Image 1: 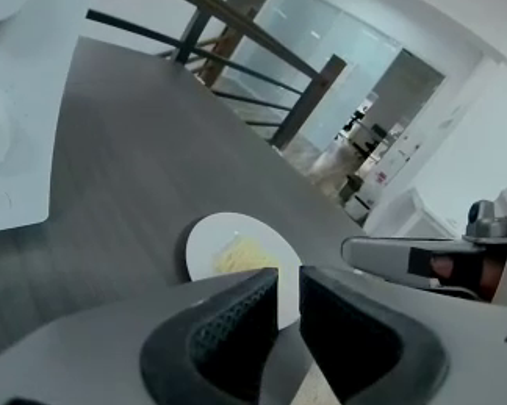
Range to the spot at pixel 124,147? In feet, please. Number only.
1.0
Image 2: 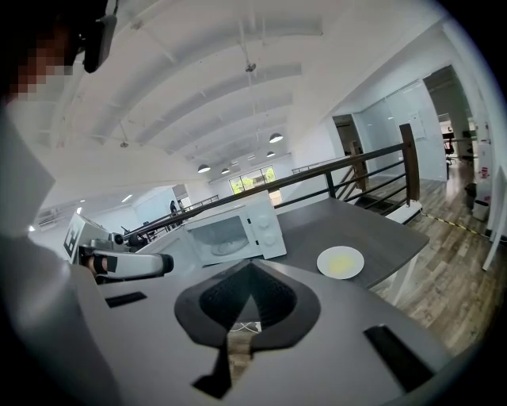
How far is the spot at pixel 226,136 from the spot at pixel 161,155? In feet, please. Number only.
10.0
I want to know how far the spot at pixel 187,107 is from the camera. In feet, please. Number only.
9.3
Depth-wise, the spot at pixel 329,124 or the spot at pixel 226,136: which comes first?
spot at pixel 329,124
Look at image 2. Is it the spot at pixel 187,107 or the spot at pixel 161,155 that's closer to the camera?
spot at pixel 187,107
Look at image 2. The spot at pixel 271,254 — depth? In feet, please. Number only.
1.6
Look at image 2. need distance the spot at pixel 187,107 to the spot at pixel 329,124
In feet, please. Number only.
14.6
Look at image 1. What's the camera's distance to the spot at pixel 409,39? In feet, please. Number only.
8.7
